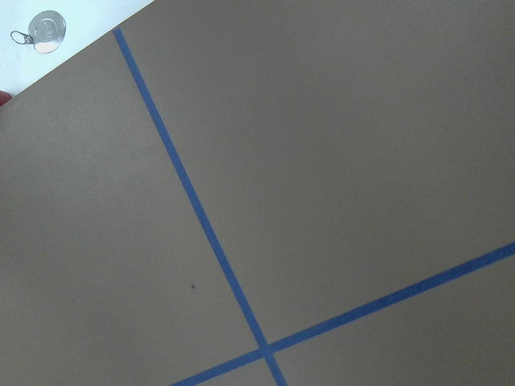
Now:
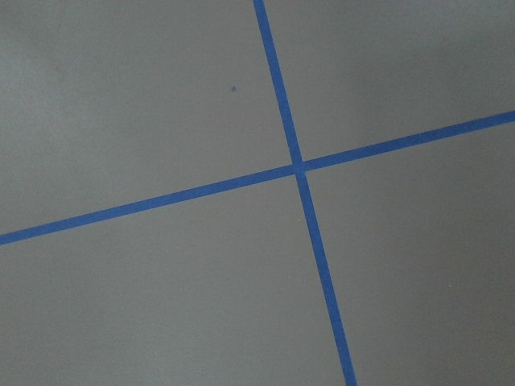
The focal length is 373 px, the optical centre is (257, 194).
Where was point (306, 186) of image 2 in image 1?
[276, 367]
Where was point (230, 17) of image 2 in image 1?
[177, 223]
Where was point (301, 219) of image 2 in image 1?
out of view
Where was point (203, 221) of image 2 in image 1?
out of view
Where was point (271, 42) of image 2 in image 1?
[216, 239]
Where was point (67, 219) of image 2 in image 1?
out of view
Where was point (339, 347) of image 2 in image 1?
out of view
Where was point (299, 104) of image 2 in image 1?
[253, 291]
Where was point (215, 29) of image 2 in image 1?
[167, 236]
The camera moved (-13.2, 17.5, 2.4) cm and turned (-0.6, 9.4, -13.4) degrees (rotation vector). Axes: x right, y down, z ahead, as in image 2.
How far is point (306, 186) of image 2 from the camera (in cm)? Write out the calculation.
Match in image 1: (276, 367)
Lens distortion: small
With the camera's turn undone = (276, 367) rotated by (0.6, -9.4, 13.4) degrees = (175, 357)
Shift in y = 357 − 186 = 171 px
Pixels from centre = 357 − 194 = 163 px
Depth = (focal length × move down − pixels from centre × move ahead) / shift = (373 × 17.5 − 163 × 2.4) / 171 = (6527.5 − 391.2) / 171 = 6136.3 / 171 = 35.9 cm
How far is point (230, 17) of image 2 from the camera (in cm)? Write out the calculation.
Match in image 1: (177, 223)
Lens distortion: small
With the camera's turn undone = (177, 223) rotated by (0.6, -9.4, 13.4) degrees = (106, 193)
Shift in y = 193 − 17 = 176 px
Pixels from centre = 193 − 194 = -1 px
Depth = (focal length × move down − pixels from centre × move ahead) / shift = (373 × 17.5 − (-1) × 2.4) / 176 = (6527.5 − (-2.4)) / 176 = 6529.9 / 176 = 37.1 cm
